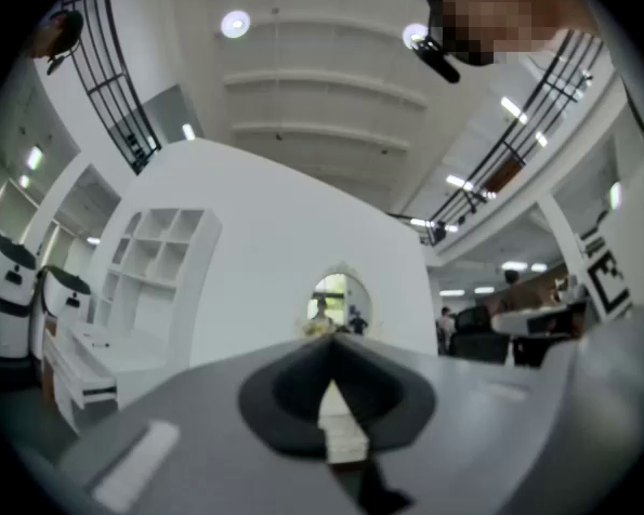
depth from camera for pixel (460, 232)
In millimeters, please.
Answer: 2815
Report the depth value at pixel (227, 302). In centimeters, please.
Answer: 108.9
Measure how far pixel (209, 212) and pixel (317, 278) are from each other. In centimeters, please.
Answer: 99.6
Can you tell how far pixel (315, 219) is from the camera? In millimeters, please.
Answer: 1456
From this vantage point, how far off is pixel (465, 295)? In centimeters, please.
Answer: 462.4
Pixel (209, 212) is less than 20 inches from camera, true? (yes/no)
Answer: no
